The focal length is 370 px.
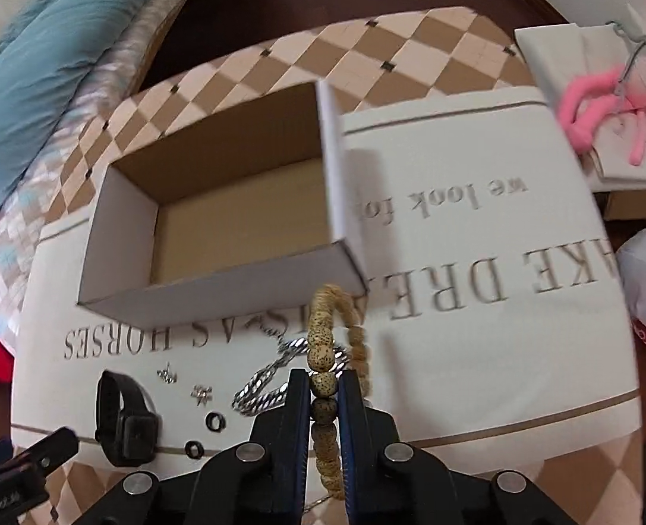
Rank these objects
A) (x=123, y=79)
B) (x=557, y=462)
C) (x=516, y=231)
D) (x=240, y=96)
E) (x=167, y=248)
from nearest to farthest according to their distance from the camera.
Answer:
(x=557, y=462) < (x=516, y=231) < (x=167, y=248) < (x=240, y=96) < (x=123, y=79)

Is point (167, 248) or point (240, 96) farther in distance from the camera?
point (240, 96)

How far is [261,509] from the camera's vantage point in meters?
0.058

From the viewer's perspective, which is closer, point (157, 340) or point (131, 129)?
point (157, 340)

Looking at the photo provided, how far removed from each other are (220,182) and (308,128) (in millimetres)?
89

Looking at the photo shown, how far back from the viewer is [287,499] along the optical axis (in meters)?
0.061

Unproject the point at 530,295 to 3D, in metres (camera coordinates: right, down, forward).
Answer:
(0.123, 0.018, 0.192)

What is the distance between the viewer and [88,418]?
24.5 cm

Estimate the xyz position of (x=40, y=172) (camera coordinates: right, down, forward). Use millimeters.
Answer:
(-413, -141, 408)

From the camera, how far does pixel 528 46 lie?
58.2cm

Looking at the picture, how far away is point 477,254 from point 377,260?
0.063 meters

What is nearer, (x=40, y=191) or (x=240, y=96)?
(x=240, y=96)

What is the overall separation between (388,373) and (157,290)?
13.9 centimetres

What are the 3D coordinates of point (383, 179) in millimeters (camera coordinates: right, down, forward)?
(42, -58, 250)

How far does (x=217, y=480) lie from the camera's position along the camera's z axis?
6.0 cm

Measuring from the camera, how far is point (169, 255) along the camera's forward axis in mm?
278

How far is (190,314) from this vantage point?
233mm

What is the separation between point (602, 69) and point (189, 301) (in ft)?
2.733

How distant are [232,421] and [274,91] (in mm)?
213

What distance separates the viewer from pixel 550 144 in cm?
22.5

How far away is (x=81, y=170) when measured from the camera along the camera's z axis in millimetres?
390

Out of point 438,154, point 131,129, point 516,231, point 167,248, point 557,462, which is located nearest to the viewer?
point 557,462

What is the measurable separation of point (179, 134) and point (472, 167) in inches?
8.22
